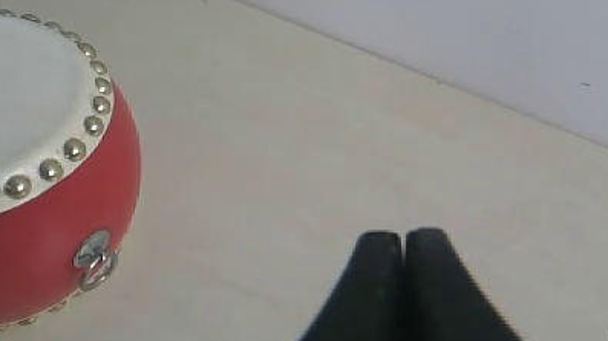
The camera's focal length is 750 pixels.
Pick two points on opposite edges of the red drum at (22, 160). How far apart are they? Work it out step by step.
Real size ~ 14.3 cm
Edge pixels: (22, 17), (22, 323)
Size in pixels = 323 - 17 = 306 px
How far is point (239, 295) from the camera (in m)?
0.399
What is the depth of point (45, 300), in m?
0.349
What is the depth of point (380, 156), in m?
0.484
